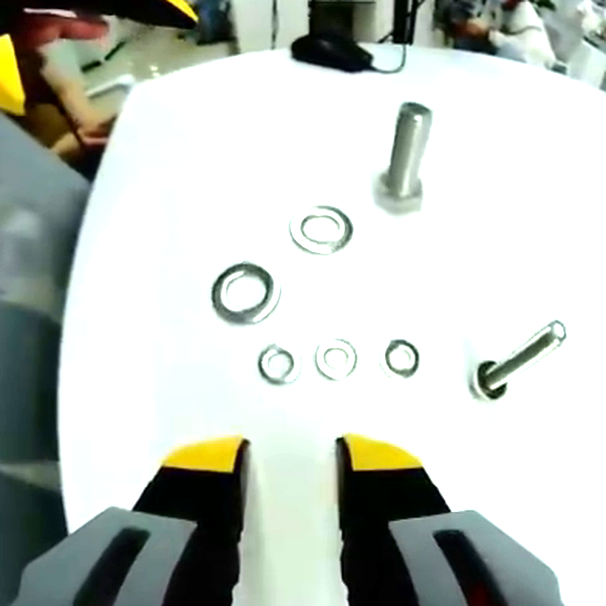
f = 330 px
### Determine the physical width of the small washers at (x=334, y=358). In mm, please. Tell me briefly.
Around 19 mm across.

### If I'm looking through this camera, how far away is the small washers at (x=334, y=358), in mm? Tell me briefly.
Roughly 149 mm.

